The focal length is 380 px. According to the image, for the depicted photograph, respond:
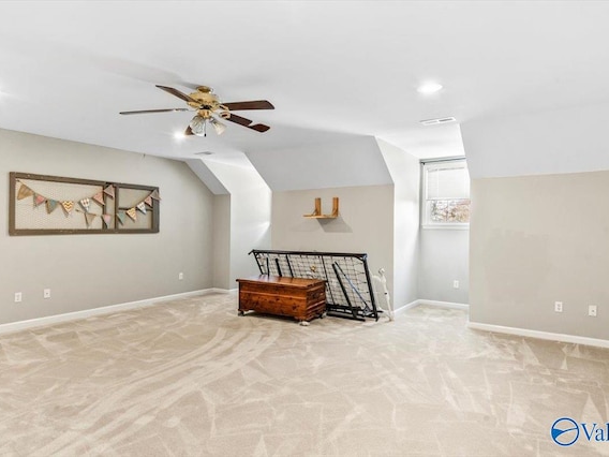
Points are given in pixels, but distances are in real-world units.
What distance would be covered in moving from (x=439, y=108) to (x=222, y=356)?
343cm

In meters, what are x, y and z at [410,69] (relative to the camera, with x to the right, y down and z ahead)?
(0.83, -1.25, 2.94)

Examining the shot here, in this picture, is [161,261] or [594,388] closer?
[594,388]

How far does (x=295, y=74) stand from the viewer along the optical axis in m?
3.09

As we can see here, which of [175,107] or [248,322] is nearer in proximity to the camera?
[175,107]

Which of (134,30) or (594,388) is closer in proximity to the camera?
(134,30)

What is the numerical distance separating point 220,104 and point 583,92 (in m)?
3.25

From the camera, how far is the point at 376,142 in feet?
17.0

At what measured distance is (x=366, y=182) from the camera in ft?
19.4

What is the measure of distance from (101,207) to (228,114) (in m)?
3.66

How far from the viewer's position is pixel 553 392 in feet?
10.1

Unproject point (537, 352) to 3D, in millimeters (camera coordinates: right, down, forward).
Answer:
(2567, 1362, 4062)

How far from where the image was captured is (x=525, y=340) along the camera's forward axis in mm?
4499

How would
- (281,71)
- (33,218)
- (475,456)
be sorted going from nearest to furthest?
(475,456)
(281,71)
(33,218)

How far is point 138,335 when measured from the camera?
4788 millimetres

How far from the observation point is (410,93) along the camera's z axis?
347 cm

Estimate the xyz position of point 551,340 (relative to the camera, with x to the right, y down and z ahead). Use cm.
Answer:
(301, 137, 449)

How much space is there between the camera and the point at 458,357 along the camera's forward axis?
3.91m

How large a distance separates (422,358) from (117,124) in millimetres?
4518

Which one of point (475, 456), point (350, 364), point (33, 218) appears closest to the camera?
point (475, 456)

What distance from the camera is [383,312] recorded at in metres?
5.72

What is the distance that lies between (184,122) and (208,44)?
2.24m

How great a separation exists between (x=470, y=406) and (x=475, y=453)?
626 mm
